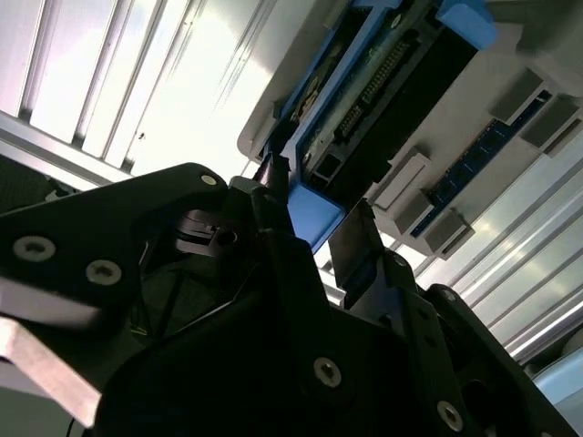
* **the surface at (298, 215) or the surface at (521, 390) in front:** The surface at (521, 390).
* **the surface at (173, 395) distance to camera:** 5.6 centimeters.
* **the surface at (50, 226) to the surface at (298, 215) dist:** 7.6 centimeters.
* **d(the surface at (521, 390), the surface at (424, 175)):** 22.1 centimeters.
* **distance from camera to the surface at (50, 226):** 6.8 centimeters.
* **the surface at (502, 145) distance from lens:** 25.2 centimeters.
